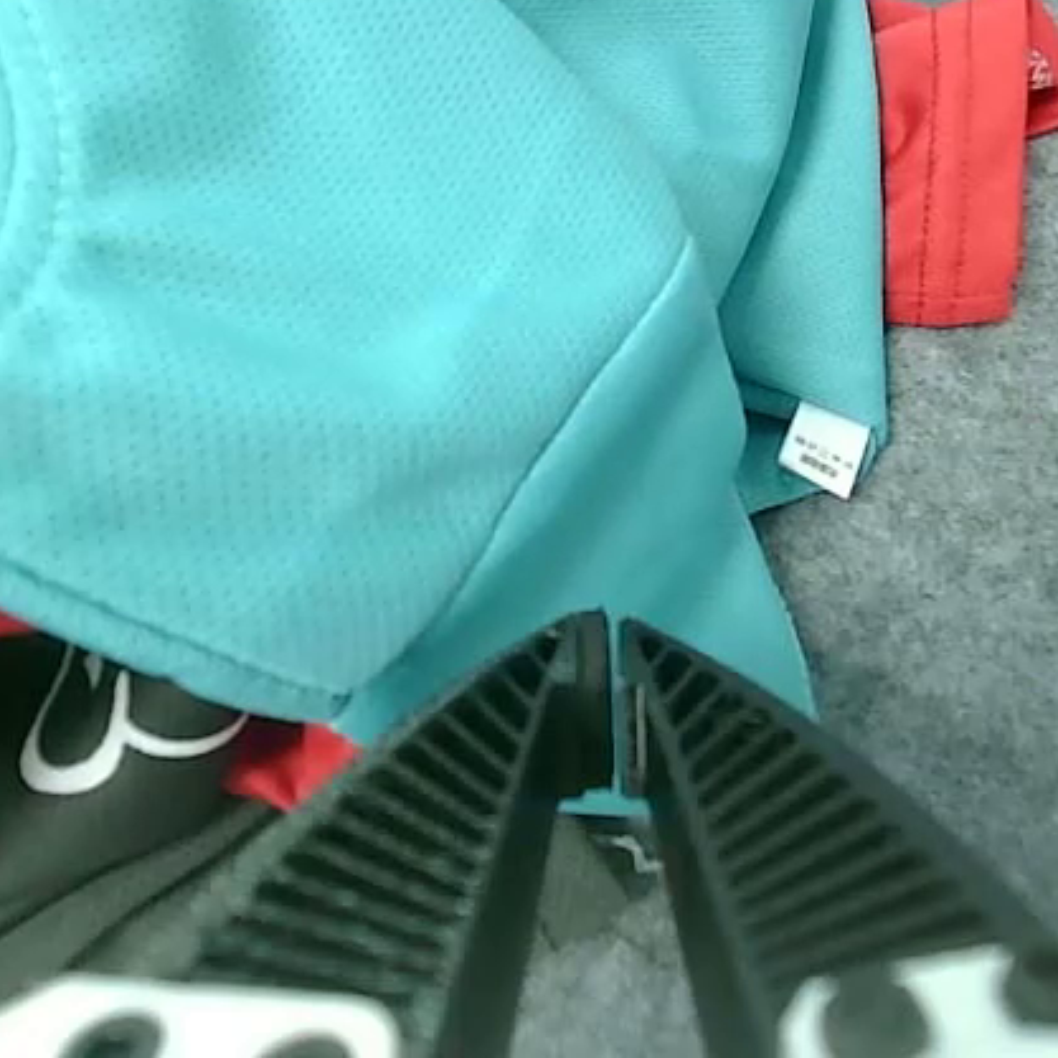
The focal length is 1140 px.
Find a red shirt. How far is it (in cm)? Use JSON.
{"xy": [960, 145], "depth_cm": 21.0}
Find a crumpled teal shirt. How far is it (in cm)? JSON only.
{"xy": [323, 224], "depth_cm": 12.0}
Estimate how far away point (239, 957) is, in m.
0.08
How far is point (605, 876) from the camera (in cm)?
16.6
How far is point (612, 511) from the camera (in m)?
0.14
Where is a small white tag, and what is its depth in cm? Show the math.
Location: (825, 450)
Edge pixels: (788, 432), (862, 466)
Size in the image = sqrt((862 - 788)**2 + (466 - 432)**2) = 81 px
Actual size ~ 1.4 cm
Depth = focal length * actual size / size in the image = 1140 * 1.4 / 81 = 19.7 cm
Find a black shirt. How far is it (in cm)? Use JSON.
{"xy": [19, 780], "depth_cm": 14.0}
